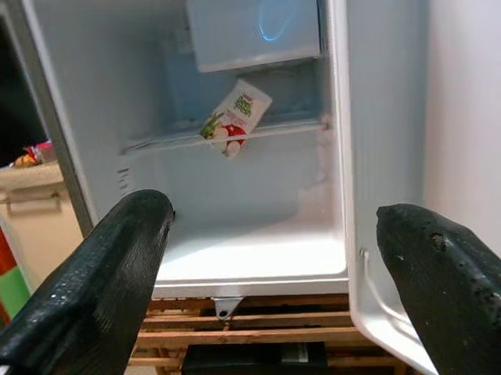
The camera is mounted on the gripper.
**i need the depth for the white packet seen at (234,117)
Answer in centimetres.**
53.6 centimetres from the camera.

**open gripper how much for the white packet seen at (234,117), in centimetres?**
Close to 7.3 centimetres.

